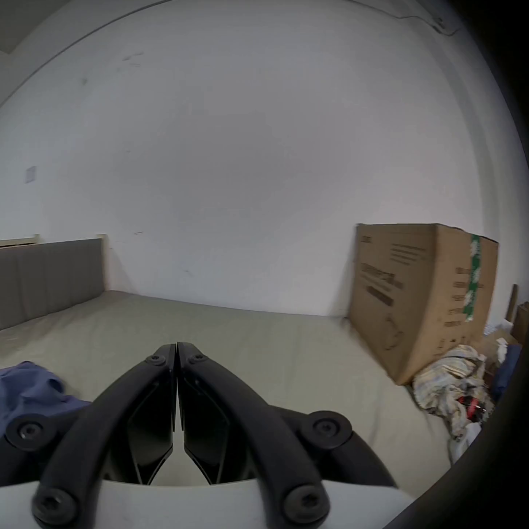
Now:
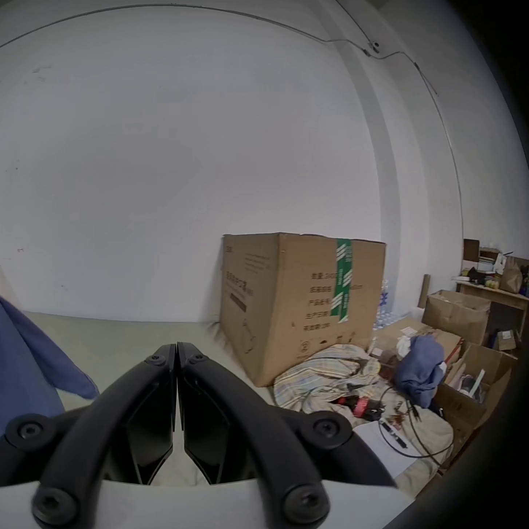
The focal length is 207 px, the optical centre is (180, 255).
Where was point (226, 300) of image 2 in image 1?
[360, 294]
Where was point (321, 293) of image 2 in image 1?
[460, 289]
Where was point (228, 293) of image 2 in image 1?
[363, 286]
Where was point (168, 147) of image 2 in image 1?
[297, 128]
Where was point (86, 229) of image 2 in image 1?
[216, 212]
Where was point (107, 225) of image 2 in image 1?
[240, 208]
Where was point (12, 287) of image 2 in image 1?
[126, 271]
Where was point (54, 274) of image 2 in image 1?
[177, 259]
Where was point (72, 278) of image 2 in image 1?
[198, 263]
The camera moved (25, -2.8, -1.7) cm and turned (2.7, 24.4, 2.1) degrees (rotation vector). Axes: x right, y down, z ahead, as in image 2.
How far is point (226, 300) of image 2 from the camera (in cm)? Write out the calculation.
Match in image 1: (360, 294)
Lens distortion: too large to triangulate
Depth: about 103.0 cm
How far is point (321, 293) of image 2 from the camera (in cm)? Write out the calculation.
Match in image 1: (460, 289)
Lens distortion: too large to triangulate
Depth: about 53.6 cm
